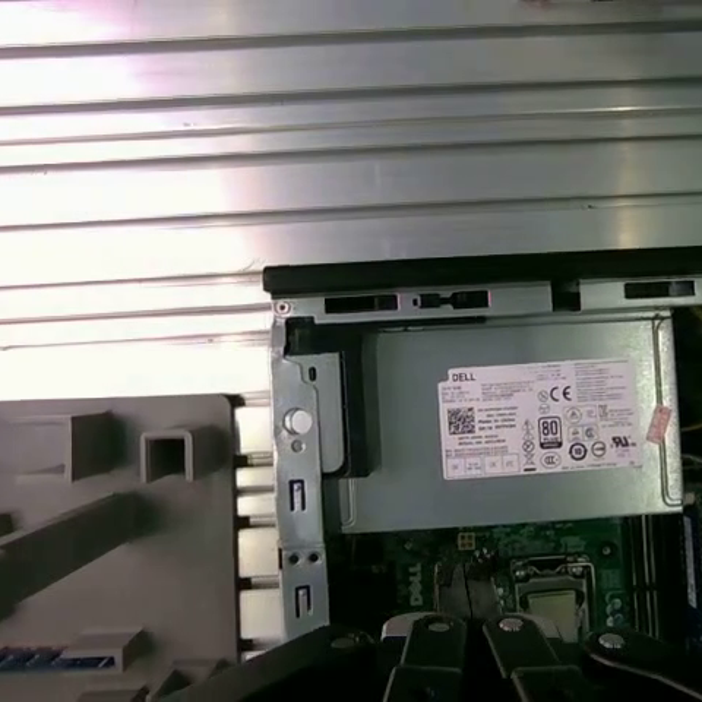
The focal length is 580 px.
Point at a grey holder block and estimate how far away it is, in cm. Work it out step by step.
Location: (171, 452)
Opposite edges: (140, 457), (215, 452)
Apparent span = sqrt((215 - 140)^2 + (457 - 452)^2) = 75 px
Actual span: about 4.2 cm
Depth = focal length * actual span / apparent span = 580 * 4.2 / 75 = 32.5 cm
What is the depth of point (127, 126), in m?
0.38
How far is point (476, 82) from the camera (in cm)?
38.7
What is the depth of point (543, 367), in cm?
22.4
